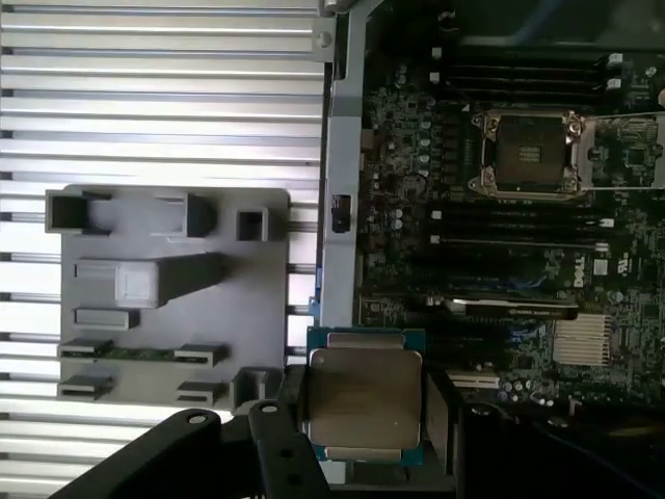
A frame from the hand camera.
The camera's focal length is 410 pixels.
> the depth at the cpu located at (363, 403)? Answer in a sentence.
It's about 16 cm away.
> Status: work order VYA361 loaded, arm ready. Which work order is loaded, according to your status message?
The loaded work order is VYA361.
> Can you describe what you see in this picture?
A gripper holds a square processor near a dark computer motherboard, with a grey holder plate lying on a ribbed metallic surface to the left.
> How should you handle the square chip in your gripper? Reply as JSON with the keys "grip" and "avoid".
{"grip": "hold it gently by its opposite edges and keep it level", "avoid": "touching the contacts on the underside or squeezing too hard"}
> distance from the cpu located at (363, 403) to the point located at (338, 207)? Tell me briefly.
10 cm
